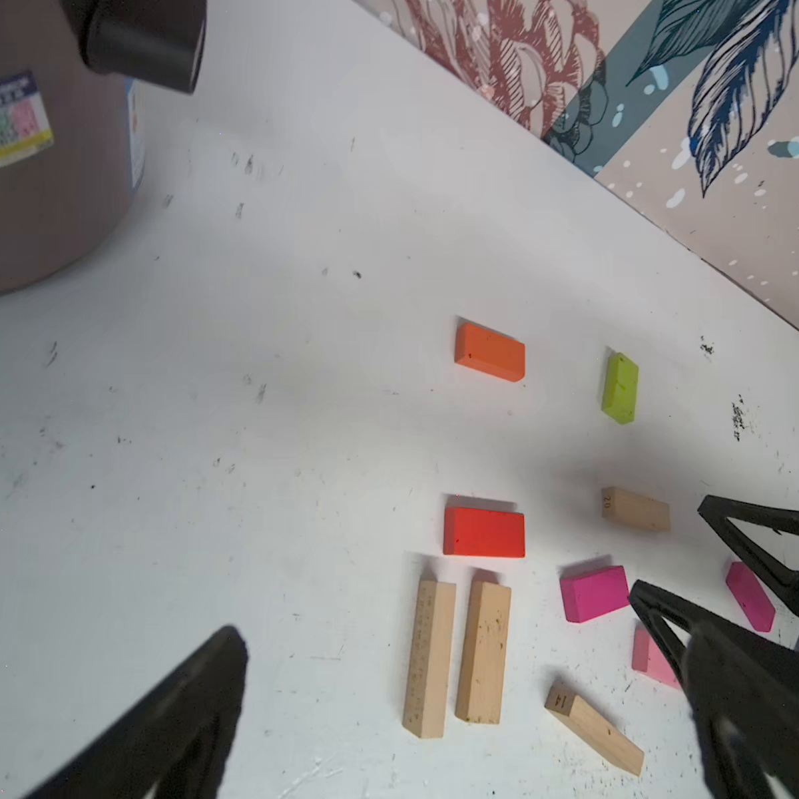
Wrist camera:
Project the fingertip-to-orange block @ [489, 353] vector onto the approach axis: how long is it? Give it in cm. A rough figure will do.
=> 27 centimeters
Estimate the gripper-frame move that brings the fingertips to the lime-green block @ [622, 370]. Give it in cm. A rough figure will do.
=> right: 16 centimeters; down: 10 centimeters; forward: 34 centimeters
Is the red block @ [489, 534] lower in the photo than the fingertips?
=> no
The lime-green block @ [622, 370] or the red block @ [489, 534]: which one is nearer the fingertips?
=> the red block
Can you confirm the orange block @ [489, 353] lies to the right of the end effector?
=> yes
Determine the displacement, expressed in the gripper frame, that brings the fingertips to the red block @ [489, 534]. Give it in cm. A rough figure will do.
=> right: 2 centimeters; down: 14 centimeters; forward: 17 centimeters
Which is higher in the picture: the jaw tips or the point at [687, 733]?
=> the jaw tips
